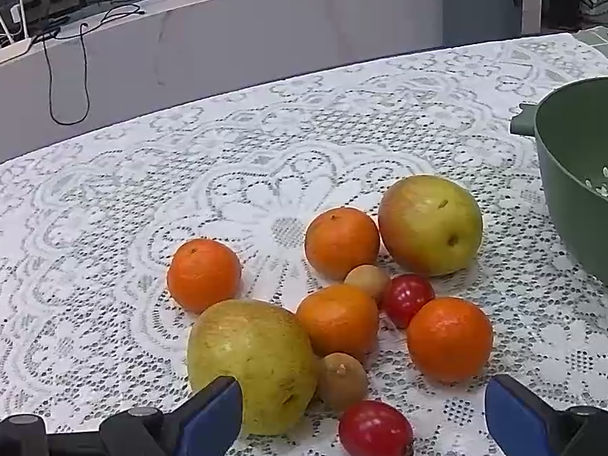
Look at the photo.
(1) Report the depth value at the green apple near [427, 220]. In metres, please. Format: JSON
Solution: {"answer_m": 0.311}
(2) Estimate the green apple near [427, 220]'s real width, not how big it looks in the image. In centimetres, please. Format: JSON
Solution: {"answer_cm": 6.1}
